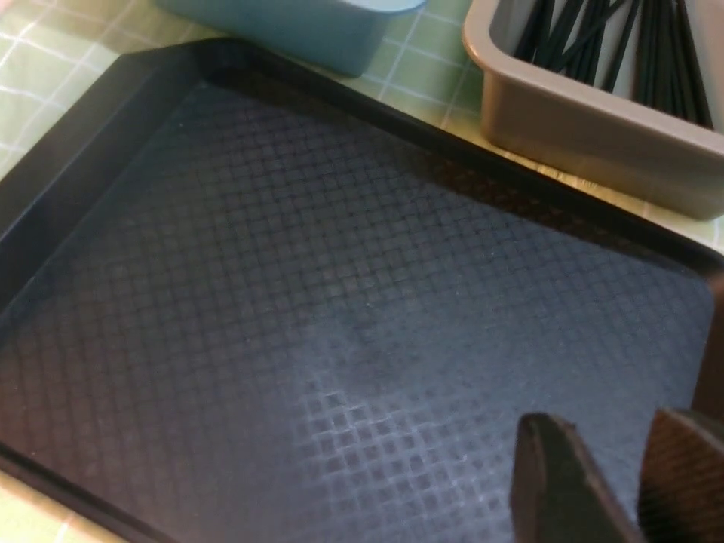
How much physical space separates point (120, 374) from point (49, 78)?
0.697 feet

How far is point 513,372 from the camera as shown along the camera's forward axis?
1.245 feet

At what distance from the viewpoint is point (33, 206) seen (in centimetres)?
35.9

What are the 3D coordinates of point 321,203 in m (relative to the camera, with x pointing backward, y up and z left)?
(-0.417, 0.042, 0.025)

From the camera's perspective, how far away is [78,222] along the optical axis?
38.9 centimetres

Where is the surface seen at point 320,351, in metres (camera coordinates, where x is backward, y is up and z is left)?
(-0.371, -0.044, 0.023)

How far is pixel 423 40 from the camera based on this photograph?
0.496 m

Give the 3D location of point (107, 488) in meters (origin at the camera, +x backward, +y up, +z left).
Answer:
(-0.324, -0.103, 0.121)

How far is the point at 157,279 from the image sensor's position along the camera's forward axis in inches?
14.90

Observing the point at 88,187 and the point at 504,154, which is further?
the point at 504,154

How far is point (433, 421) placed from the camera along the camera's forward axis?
1.183ft

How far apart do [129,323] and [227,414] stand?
7.4cm

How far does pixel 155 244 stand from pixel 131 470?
12.7 centimetres

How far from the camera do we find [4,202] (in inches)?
14.04

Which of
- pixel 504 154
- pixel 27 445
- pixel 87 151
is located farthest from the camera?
pixel 504 154

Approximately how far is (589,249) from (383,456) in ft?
0.606

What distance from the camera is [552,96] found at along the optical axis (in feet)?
1.214

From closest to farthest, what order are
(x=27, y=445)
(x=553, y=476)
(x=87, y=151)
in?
(x=553, y=476), (x=27, y=445), (x=87, y=151)

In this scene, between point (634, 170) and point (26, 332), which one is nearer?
point (26, 332)

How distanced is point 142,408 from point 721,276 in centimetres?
34.2

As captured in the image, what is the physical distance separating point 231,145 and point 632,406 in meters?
0.280

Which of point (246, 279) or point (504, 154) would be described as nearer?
point (246, 279)

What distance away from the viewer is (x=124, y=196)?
402mm
